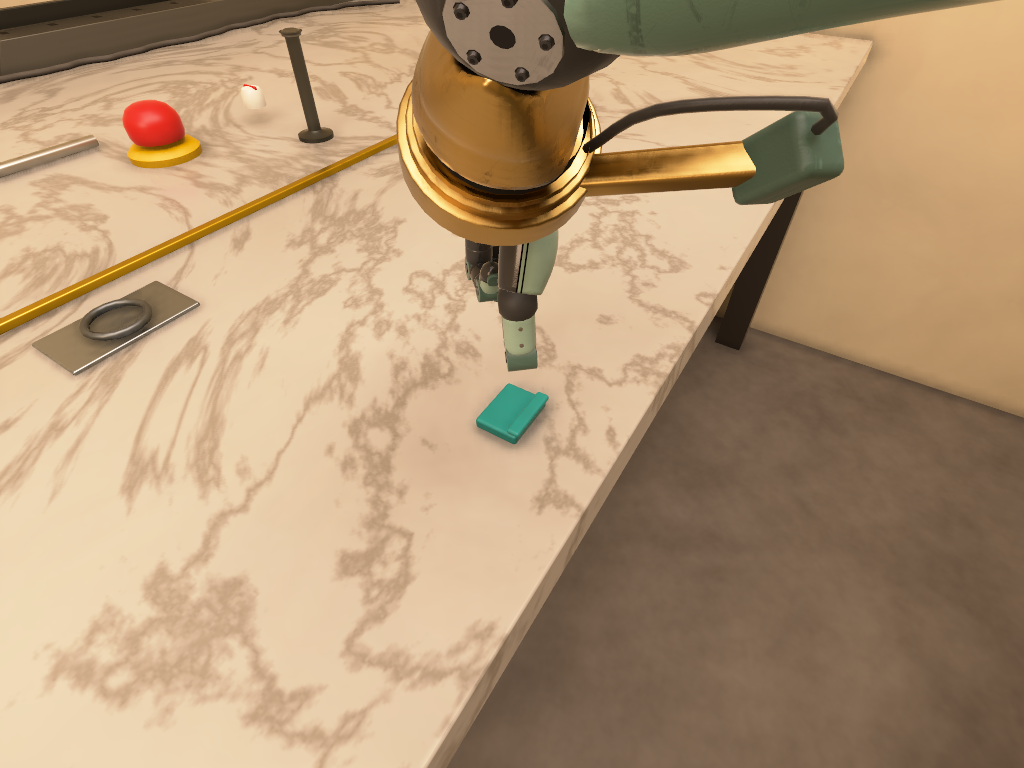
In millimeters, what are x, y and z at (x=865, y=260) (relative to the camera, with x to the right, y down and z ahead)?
(875, -306, 1319)

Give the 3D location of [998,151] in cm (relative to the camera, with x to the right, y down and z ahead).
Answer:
(97.7, -46.7, 107.0)

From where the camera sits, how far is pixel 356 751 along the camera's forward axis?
217 mm

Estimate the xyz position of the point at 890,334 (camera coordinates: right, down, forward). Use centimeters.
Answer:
(98.9, -12.9, 139.2)

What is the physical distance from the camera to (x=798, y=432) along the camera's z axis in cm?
130.5

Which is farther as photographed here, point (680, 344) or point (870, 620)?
point (870, 620)

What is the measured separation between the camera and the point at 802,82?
87.1 cm

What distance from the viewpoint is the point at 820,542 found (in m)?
1.095

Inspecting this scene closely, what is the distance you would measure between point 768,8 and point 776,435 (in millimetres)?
1368

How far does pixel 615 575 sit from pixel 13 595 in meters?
0.940

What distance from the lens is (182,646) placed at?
246 millimetres

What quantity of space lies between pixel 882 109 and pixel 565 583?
1.187 metres

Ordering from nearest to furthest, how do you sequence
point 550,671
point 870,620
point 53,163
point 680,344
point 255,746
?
point 255,746 < point 680,344 < point 53,163 < point 550,671 < point 870,620

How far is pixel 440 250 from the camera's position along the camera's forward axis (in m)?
0.496

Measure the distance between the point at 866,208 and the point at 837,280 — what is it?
0.195 meters

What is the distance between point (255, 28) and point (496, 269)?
49.19 inches

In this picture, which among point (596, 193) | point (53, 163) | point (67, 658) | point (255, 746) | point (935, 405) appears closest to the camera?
point (596, 193)

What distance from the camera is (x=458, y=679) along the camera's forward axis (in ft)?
0.776

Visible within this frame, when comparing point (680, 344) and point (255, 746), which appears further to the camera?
point (680, 344)

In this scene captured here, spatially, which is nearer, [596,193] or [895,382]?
[596,193]

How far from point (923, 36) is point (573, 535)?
1300mm

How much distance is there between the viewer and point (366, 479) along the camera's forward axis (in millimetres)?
313

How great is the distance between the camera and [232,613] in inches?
10.12
